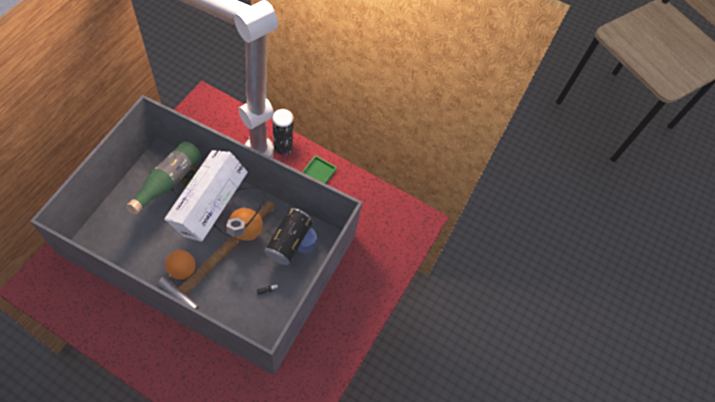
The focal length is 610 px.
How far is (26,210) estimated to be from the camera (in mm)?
1645

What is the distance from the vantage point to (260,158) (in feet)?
4.673

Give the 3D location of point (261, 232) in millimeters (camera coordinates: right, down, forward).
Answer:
(-240, 79, 1497)

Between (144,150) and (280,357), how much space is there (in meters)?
0.673

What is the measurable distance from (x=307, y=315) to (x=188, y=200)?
14.74 inches

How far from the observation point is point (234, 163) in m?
1.388

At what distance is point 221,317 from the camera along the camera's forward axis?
1.380 metres

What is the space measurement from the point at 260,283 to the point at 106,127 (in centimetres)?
75.3

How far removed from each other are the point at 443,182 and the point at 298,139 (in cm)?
53.6

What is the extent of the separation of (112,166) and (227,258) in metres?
0.363

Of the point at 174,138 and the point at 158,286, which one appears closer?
the point at 158,286

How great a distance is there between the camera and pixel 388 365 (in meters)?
2.289

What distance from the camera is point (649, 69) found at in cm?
253.8

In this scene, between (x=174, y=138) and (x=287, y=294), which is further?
(x=174, y=138)

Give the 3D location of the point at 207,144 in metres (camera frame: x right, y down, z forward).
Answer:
(-0.372, -0.141, 1.495)

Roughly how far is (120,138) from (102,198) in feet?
0.533

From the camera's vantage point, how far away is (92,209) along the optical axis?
1.467 metres

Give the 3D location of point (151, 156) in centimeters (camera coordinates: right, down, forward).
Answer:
(-54.1, -11.8, 157.5)

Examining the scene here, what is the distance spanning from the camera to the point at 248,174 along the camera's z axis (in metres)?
1.519

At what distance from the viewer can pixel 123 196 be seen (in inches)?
59.43
